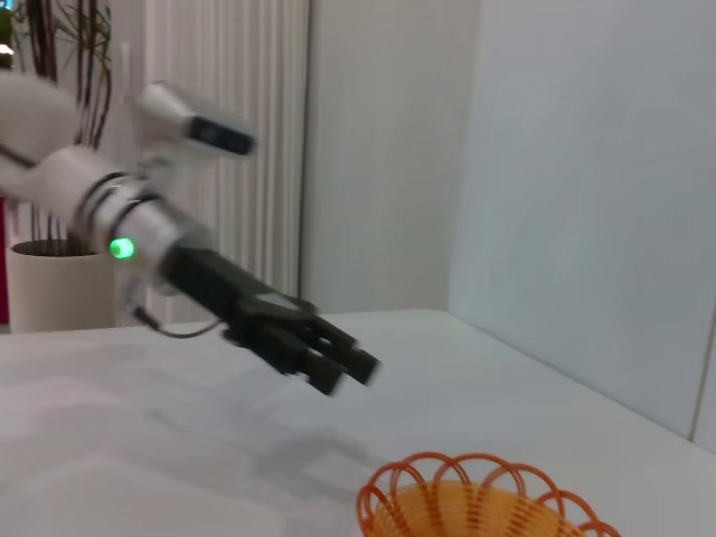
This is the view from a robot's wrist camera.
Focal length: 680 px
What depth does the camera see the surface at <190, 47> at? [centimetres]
approx. 176.1 centimetres
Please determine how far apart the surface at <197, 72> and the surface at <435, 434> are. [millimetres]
approx. 1478 millimetres
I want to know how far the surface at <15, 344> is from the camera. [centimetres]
approx. 69.7 centimetres
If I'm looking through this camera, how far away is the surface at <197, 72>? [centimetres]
approx. 177.5 centimetres
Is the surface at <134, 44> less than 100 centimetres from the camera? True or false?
false
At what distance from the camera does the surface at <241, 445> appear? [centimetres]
approx. 50.5 centimetres
